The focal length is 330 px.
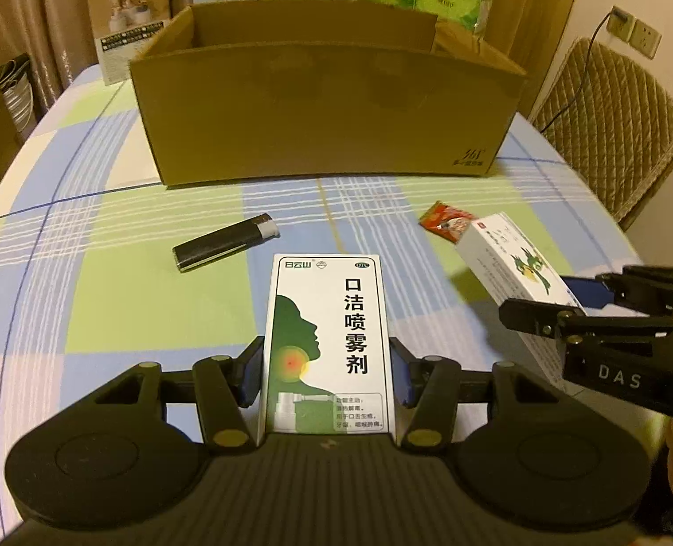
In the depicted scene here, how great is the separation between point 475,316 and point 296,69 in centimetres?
21.9

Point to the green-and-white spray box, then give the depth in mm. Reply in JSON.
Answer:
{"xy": [328, 345], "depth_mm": 133}

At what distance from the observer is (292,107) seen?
0.23 m

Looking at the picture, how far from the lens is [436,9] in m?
0.45

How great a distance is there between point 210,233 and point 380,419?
183 millimetres

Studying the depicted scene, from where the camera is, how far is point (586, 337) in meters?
0.12

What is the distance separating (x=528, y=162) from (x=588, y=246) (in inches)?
5.46

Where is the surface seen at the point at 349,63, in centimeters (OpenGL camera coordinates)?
(1.0, 14.8, -20.0)

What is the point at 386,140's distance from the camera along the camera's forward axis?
269 millimetres

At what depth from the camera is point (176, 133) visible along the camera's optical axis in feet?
0.73

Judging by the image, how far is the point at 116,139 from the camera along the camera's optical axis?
1.005 feet

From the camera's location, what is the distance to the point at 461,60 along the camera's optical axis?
20.5 centimetres

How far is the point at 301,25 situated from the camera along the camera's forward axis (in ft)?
1.07

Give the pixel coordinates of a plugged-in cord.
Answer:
(620, 15)

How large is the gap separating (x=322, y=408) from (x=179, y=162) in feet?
0.77

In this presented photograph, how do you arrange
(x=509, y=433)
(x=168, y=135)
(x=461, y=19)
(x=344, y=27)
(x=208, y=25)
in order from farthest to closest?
(x=461, y=19) > (x=344, y=27) > (x=208, y=25) > (x=168, y=135) > (x=509, y=433)

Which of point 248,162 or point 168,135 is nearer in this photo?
point 168,135

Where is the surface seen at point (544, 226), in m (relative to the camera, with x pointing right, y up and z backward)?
(0.219, 0.048, -0.296)

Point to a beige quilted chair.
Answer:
[612, 128]

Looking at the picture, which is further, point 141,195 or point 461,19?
point 461,19
